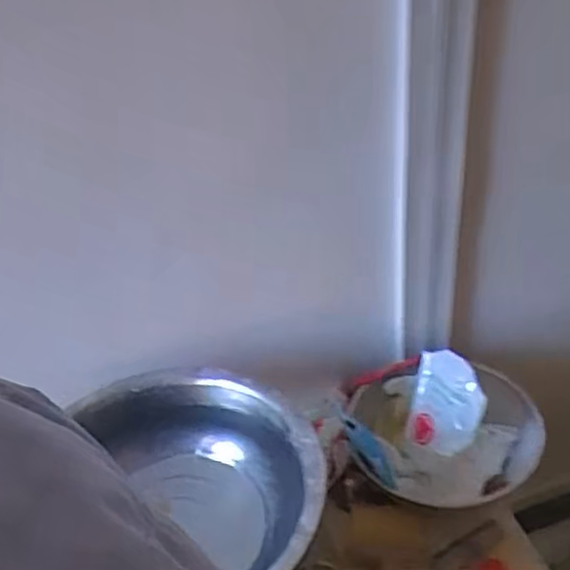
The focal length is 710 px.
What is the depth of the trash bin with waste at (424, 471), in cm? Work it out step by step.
Endpoints: (351, 445), (544, 445)
True span ≈ 24.8 cm
Span in the image = 544 - 351 = 193 px
Distance = focal length × true span / span in the image = 710 × 24.8 / 193 = 91.2 cm
